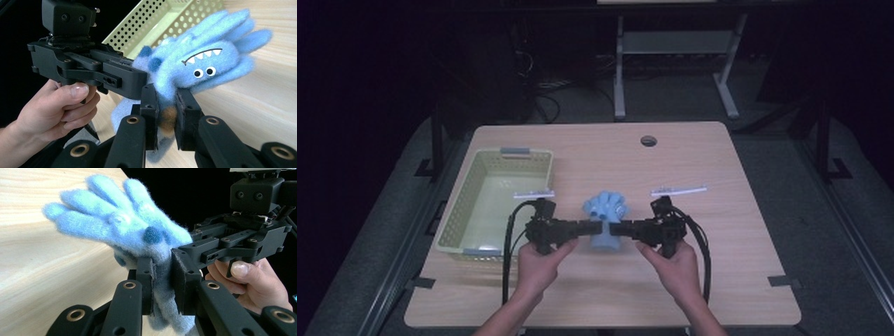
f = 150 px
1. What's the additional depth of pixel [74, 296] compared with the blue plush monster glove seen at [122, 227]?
~0.102 meters
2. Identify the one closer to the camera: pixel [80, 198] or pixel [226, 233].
Pixel [80, 198]
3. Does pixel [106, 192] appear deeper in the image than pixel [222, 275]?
No
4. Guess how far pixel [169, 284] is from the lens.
~0.086 meters
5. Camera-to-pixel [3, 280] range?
~0.151 meters
